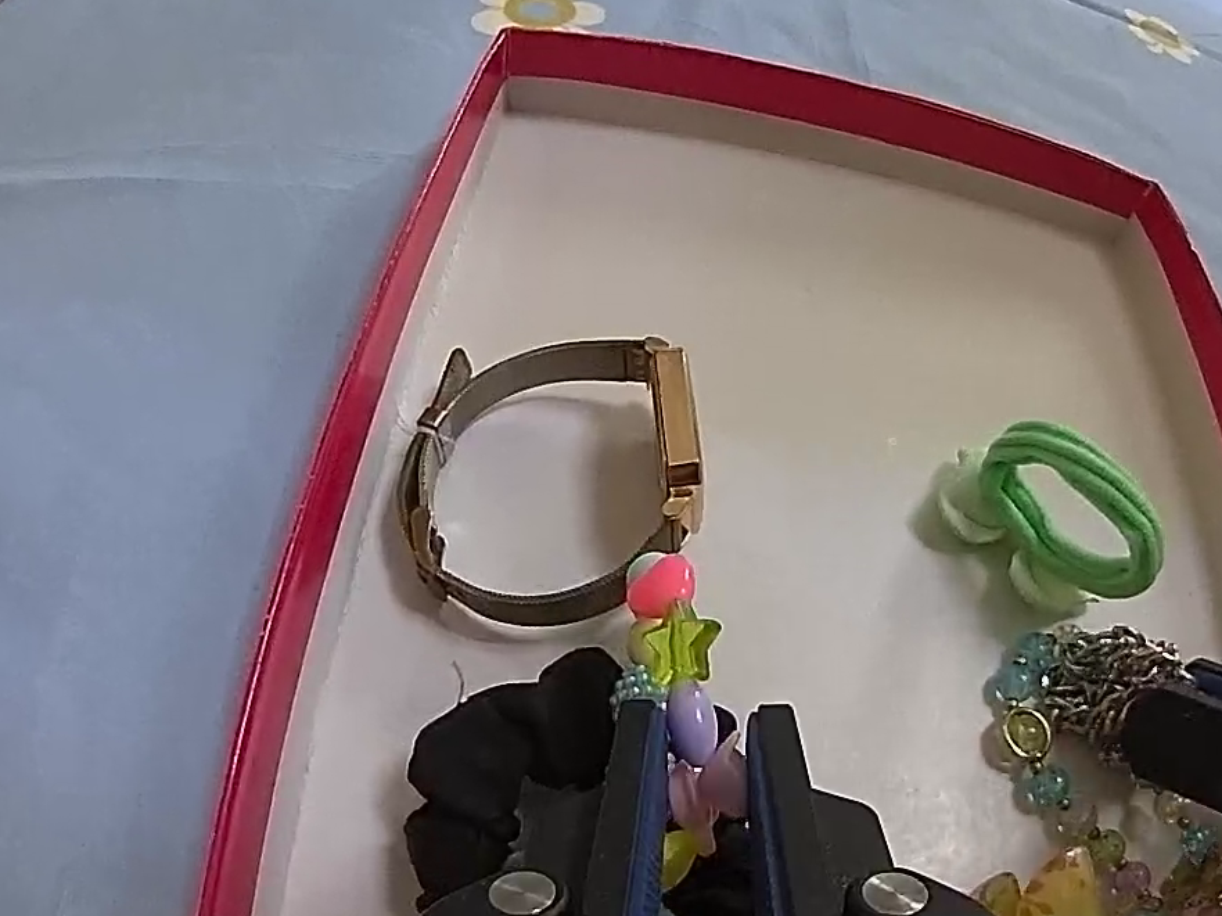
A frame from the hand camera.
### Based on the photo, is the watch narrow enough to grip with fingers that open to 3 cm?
No

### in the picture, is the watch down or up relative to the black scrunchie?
Up

